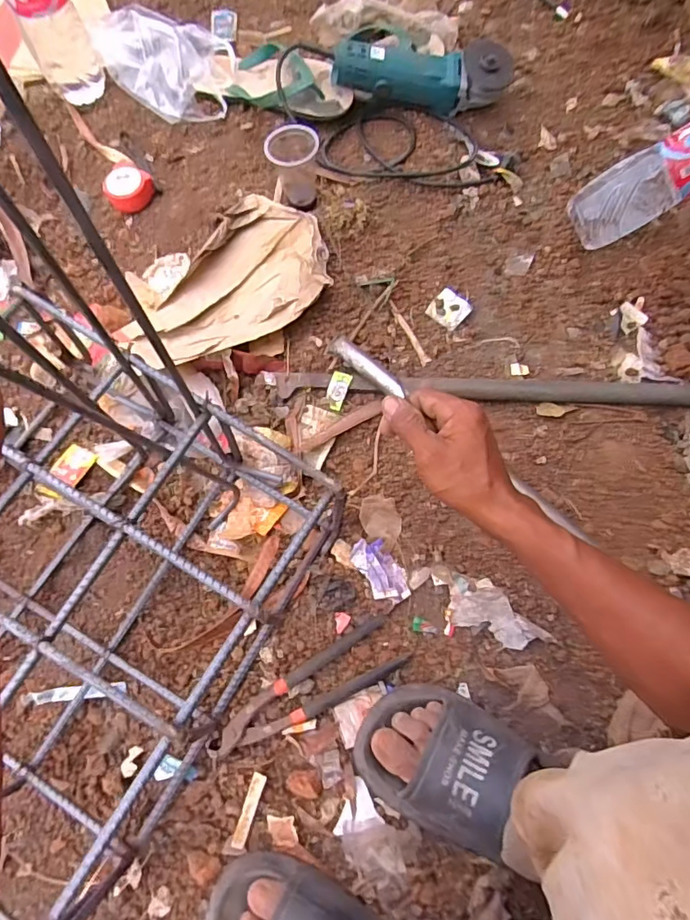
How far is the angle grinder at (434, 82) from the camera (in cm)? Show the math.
Opposite edges: (332, 75), (514, 77)
Physical span: about 27.7 cm
Span in pixels = sqrt((514 - 332)^2 + (77 - 75)^2) = 182 px
Focal length: about 520 px
Distance = focal length * physical span / span in pixels = 520 * 27.7 / 182 = 79.1 cm
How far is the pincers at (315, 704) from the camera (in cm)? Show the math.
Opposite edges: (221, 734), (410, 658)
Physical span: about 21.4 cm
Span in pixels = sqrt((410 - 221)^2 + (734 - 658)^2) = 204 px
Distance = focal length * physical span / span in pixels = 520 * 21.4 / 204 = 54.5 cm
